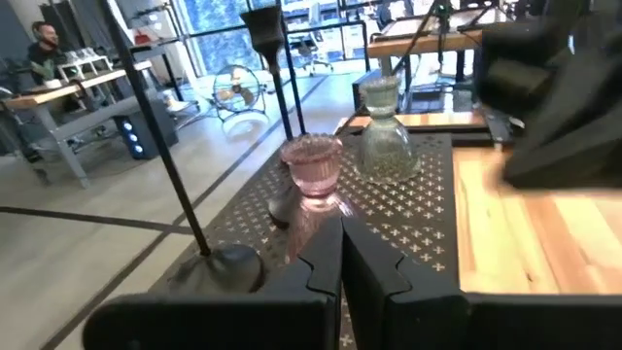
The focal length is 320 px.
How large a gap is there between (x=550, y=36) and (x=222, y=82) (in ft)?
13.509

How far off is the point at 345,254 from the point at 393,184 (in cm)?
23.8

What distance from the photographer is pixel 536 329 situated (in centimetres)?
3.6

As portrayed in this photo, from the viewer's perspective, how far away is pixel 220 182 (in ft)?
8.278

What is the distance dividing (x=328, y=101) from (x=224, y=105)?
128.6 cm

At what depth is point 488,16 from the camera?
182.6 cm

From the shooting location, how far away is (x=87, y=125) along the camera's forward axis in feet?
9.301

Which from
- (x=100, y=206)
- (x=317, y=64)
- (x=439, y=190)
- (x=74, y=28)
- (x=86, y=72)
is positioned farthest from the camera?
(x=317, y=64)

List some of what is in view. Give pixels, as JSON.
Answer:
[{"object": "clear glass holder", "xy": [385, 138]}, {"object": "pink glass holder", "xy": [312, 161]}]

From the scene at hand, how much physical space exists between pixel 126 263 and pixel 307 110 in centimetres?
238.1

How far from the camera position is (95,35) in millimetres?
3365

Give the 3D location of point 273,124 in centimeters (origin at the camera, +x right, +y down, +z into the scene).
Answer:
(-43.6, -58.9, 348.9)

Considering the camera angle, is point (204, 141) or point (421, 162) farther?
point (204, 141)

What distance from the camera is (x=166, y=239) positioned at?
6.475 ft

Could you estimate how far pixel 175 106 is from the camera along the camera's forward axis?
13.223 ft

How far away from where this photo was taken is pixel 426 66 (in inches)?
133.01

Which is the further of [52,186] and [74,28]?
[74,28]

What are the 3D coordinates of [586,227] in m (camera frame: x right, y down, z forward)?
(0.351, 0.064, 0.399)
